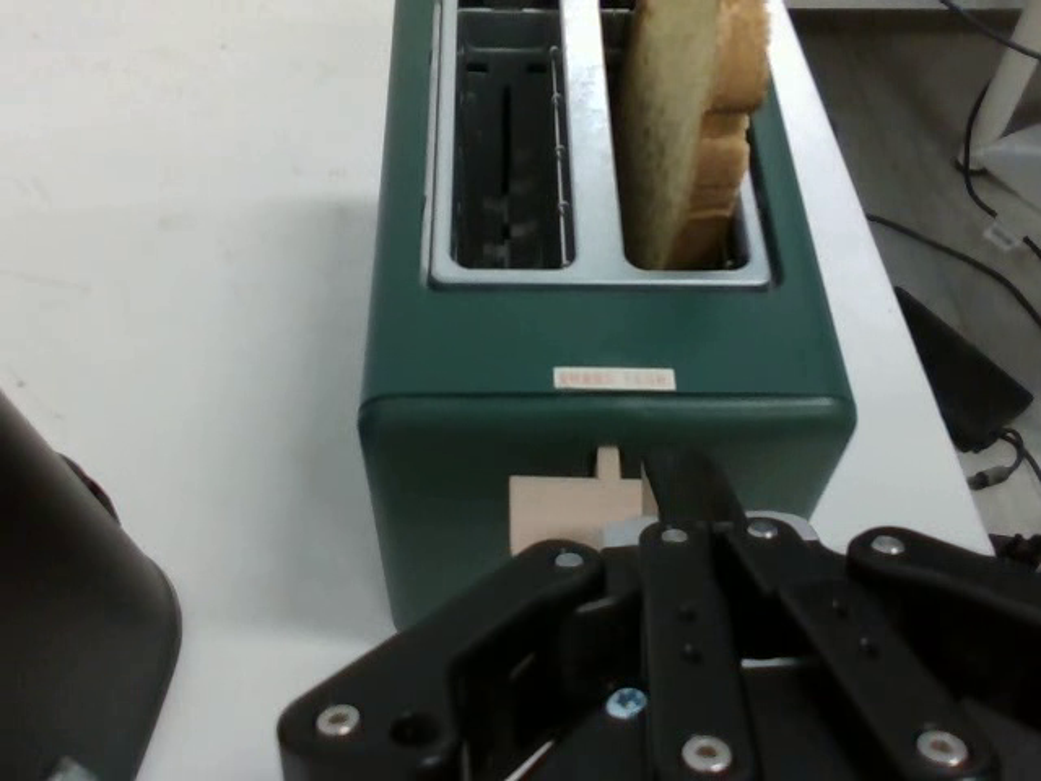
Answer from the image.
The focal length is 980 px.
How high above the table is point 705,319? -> 15.5 cm
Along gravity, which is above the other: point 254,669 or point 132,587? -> Point 132,587
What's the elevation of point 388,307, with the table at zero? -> 15.5 cm
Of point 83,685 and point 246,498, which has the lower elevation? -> Point 246,498
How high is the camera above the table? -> 35.1 cm
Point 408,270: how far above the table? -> 15.5 cm
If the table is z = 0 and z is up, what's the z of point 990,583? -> 22.5 cm
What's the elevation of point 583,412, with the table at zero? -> 15.3 cm
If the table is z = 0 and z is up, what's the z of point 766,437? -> 14.5 cm
